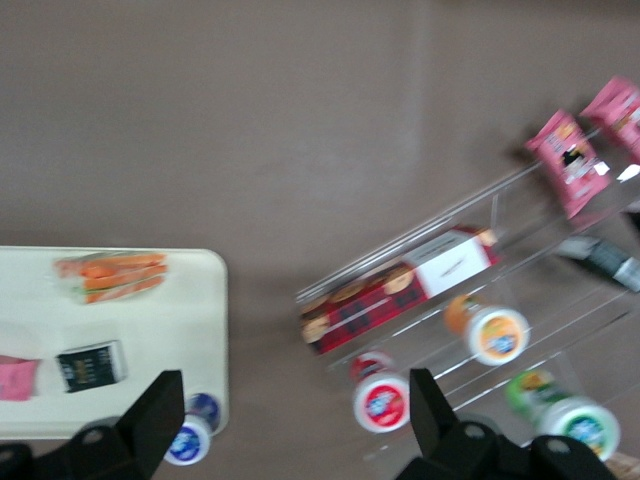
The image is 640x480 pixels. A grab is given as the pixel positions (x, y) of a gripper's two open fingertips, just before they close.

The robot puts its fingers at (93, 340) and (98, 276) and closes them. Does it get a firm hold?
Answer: No

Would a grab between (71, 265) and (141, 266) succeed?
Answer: Yes

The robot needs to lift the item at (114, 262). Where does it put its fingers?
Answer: [[106, 309], [110, 245]]

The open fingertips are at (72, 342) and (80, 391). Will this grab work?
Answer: Yes

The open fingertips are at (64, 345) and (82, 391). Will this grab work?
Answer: Yes

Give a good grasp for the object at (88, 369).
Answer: [[88, 337], [101, 389]]

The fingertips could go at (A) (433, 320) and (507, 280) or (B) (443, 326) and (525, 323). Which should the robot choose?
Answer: B

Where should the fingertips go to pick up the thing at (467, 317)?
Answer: [[464, 358], [505, 297]]

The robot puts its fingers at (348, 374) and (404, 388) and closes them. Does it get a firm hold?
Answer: Yes

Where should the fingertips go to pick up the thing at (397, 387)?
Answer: [[340, 390], [406, 393]]

